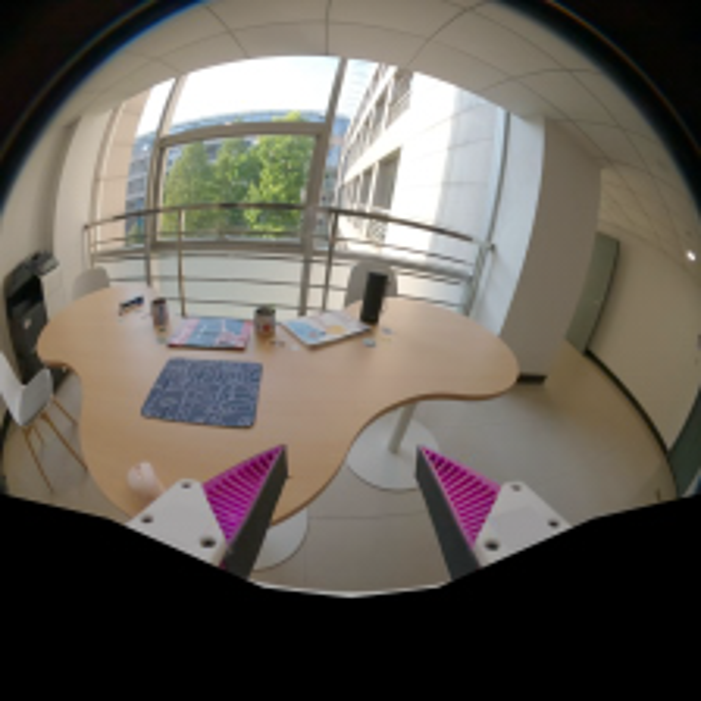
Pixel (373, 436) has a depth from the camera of 156 centimeters.
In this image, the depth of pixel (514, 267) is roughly 187 centimeters.
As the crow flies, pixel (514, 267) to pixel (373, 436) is 171 centimeters.
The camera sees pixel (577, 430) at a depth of 182 centimeters.
